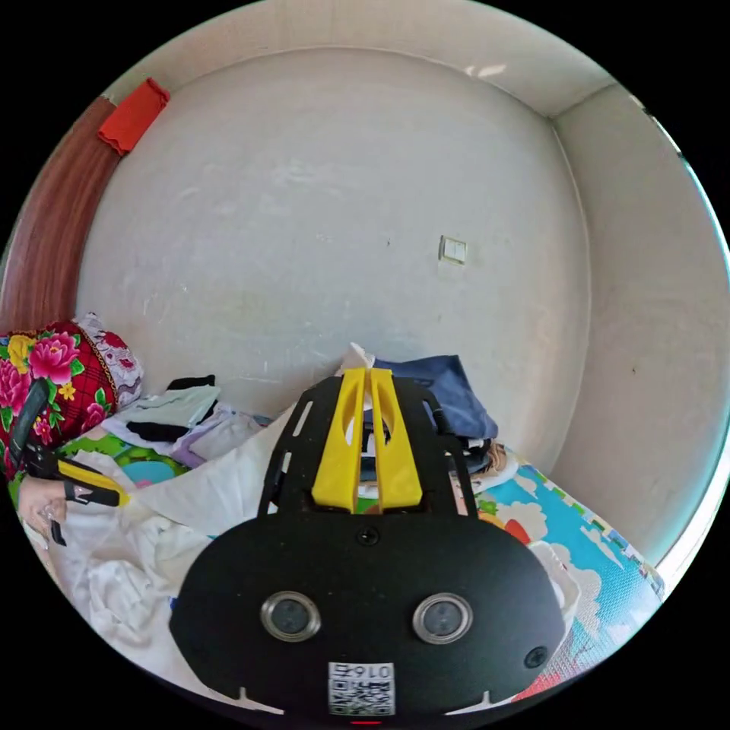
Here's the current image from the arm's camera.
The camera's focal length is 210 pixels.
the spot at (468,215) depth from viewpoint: 69.9 cm
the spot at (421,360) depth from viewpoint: 61.9 cm
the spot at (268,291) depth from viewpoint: 68.4 cm
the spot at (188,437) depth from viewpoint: 45.9 cm
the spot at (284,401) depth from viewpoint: 76.7 cm
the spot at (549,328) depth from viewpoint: 84.9 cm
